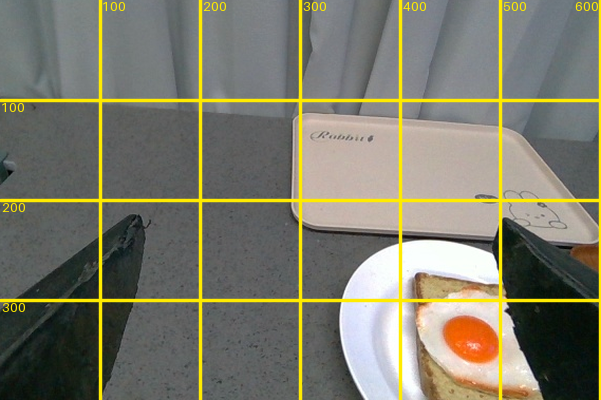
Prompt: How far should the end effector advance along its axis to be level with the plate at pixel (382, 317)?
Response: 176 millimetres

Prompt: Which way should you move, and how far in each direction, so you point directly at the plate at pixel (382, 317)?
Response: right: 87 millimetres, then down: 253 millimetres

